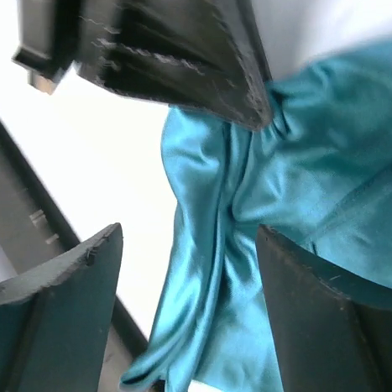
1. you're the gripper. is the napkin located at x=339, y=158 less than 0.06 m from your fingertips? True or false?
false
